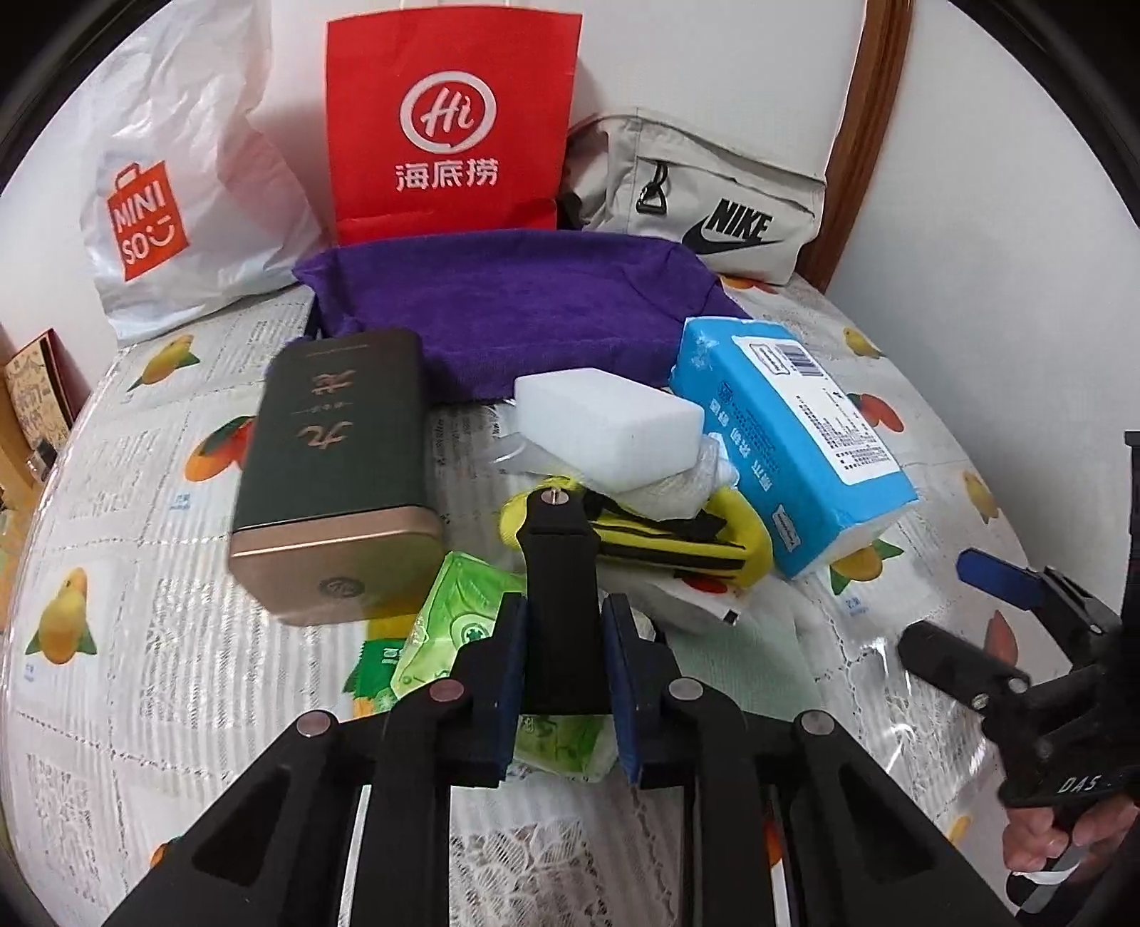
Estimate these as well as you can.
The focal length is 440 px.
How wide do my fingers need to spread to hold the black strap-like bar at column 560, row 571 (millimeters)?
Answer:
Best guess: 20 millimetres.
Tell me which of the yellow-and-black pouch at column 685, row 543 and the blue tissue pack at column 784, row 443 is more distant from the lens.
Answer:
The blue tissue pack is the more distant one.
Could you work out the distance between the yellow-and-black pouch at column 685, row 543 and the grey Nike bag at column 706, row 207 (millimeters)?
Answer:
About 416 millimetres, straight-line.
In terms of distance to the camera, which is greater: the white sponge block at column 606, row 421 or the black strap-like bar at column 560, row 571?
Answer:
The white sponge block, it's more distant.
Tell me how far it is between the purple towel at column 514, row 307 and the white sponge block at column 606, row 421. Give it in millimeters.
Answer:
208 millimetres or so.
